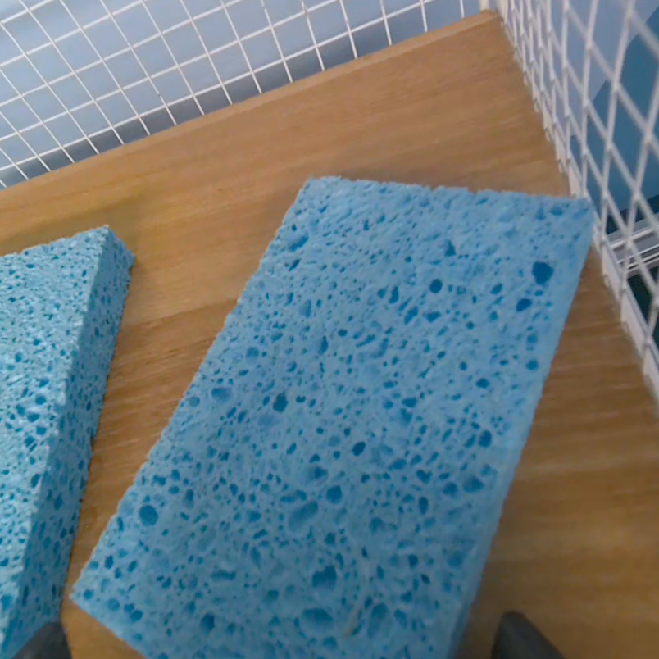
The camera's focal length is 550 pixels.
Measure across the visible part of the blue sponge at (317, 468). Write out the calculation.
True size ≈ 7.4 cm
Edges: (171, 421), (495, 526)
Apparent size = sqrt((495 - 171)^2 + (526 - 421)^2) = 341 px
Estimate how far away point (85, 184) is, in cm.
23.3
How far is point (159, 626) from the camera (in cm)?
11.1
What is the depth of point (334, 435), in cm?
11.7
